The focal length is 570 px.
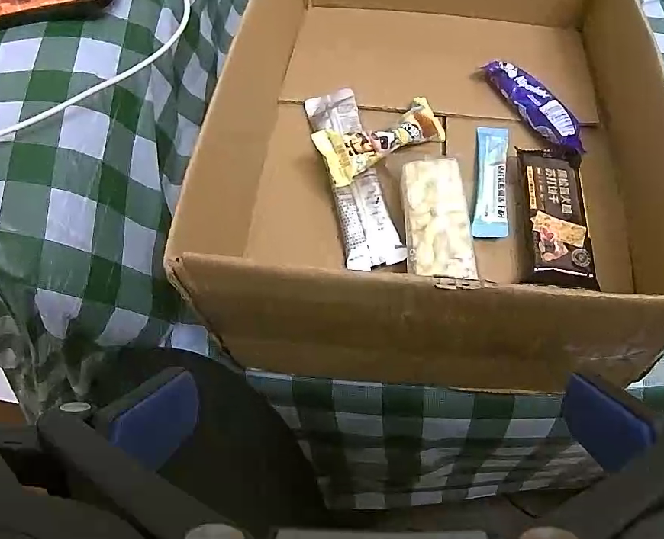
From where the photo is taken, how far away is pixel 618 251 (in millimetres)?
353

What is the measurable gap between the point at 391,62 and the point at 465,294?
0.903ft

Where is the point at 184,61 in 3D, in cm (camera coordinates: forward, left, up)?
(42.6, 12.2, 16.5)

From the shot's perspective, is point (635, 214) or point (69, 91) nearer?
point (69, 91)

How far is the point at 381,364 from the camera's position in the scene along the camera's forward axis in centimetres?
33.4

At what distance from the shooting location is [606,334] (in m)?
0.27

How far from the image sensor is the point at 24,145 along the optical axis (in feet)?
0.94

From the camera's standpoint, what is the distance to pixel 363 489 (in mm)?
503

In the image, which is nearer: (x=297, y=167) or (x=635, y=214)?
(x=635, y=214)

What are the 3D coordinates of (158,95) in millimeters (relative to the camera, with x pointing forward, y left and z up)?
(377, 125, 121)

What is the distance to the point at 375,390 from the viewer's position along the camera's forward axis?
0.37 m

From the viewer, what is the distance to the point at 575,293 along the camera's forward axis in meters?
0.24

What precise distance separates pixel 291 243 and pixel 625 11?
0.30 metres

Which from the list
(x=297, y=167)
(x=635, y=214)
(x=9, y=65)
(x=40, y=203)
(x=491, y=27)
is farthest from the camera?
(x=491, y=27)

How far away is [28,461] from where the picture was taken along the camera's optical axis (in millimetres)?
87

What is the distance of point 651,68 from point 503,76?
125mm

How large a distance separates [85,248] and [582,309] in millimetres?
265

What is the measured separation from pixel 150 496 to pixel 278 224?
324 mm

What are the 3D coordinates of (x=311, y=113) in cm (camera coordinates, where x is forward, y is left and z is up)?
(42.8, 1.7, 12.0)

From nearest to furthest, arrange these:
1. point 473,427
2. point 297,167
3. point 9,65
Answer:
point 9,65 → point 473,427 → point 297,167

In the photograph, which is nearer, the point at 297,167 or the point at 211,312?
the point at 211,312

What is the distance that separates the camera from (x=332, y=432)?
40.6 cm

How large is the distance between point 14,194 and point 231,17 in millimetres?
337
